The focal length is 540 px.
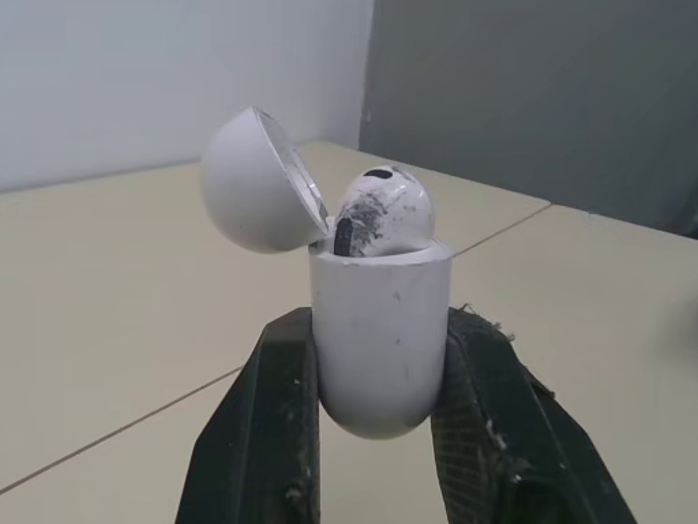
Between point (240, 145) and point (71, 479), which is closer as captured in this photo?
point (240, 145)

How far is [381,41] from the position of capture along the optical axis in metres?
0.88

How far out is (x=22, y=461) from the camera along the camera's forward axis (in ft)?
0.75

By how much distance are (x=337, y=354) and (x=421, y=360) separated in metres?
0.01

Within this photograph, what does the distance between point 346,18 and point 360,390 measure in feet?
2.87

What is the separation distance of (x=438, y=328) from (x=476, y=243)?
472 mm

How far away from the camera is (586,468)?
61 millimetres

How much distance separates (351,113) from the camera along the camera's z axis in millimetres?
917

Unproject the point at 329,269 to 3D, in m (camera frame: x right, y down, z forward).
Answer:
(-0.003, 0.001, 0.073)

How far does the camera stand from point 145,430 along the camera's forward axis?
254 millimetres

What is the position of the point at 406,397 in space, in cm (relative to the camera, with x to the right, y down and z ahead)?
(0.8, 1.9, 7.5)

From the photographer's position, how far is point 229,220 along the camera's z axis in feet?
0.25

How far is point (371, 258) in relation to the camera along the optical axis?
7.1 centimetres

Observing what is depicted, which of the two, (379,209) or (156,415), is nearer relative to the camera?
(379,209)

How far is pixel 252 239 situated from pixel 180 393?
0.744ft

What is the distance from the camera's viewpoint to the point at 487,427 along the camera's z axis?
0.06 meters

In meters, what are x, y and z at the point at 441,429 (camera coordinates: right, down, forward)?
(0.013, 0.024, 0.078)

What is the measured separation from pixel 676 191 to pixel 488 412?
37.35 inches

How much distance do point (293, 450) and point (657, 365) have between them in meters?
0.36

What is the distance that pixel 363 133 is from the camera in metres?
0.93
